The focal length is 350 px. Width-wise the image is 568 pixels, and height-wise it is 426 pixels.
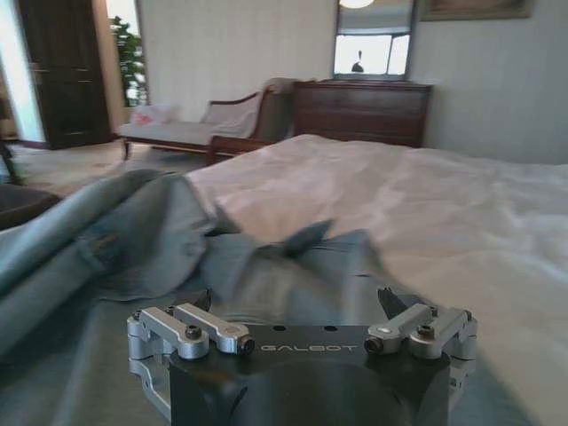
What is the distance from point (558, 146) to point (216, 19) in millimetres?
3479

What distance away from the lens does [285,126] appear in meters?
3.548

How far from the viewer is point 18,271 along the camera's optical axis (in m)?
0.351

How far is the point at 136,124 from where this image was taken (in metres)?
3.672

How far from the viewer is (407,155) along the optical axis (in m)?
1.329

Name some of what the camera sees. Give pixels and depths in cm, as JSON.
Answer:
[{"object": "denim", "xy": [160, 240], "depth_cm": 48.2}]

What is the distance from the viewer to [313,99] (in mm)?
3090

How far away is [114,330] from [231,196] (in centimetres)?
45.4

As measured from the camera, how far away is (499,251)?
59.0 centimetres

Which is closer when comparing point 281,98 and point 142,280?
point 142,280

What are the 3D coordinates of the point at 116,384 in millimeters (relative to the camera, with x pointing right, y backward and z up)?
(-146, -309, -152)

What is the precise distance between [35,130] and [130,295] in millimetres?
4781

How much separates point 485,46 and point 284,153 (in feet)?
8.519

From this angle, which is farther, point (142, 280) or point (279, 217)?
point (279, 217)

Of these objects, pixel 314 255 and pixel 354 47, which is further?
pixel 354 47

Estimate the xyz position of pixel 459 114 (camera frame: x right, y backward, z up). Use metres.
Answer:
(1.614, -3.098, 0.905)

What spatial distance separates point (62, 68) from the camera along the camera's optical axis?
416.5 cm

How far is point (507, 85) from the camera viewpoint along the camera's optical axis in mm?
2890
